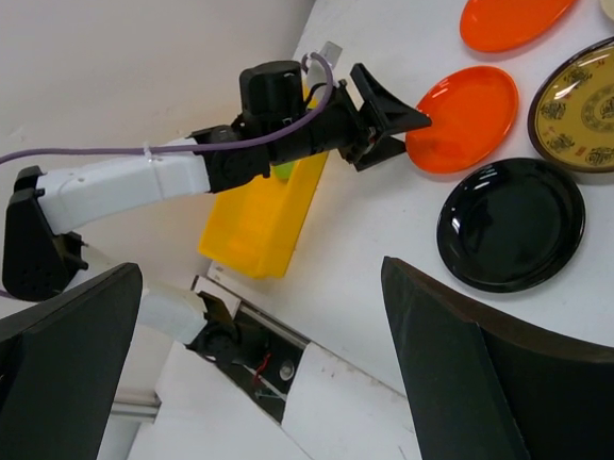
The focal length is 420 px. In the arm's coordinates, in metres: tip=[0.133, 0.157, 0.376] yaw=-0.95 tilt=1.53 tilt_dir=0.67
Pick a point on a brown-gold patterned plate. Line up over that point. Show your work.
Brown-gold patterned plate: pixel (573, 105)
Going straight down, the gripper lands at: (603, 404)
Offset right in the image ≈ 0.092 m, after correcting for the viewing angle (in raw pixels, the point is left of the landing spot)
Offset up in the image ≈ 0.276 m
Image right, in the arm's axes = (cos(yaw), sin(yaw)) = (cos(-0.95), sin(-0.95)) = (0.582, -0.813)
Image up, in the arm's axes = (-sin(yaw), cos(yaw)) = (0.813, 0.582)
Move = offset right × image right + offset up × image up = 0.092 × (0.582, -0.813) + 0.276 × (0.813, 0.582) = (0.278, 0.086) m
Goal = tip + move = (0.133, 0.157) + (0.278, 0.086) = (0.411, 0.243) m
Length of the move = √(0.278² + 0.086²) = 0.291 m
Lined up before moving (within 0.02 m)? 0.291 ≥ 0.02, so no
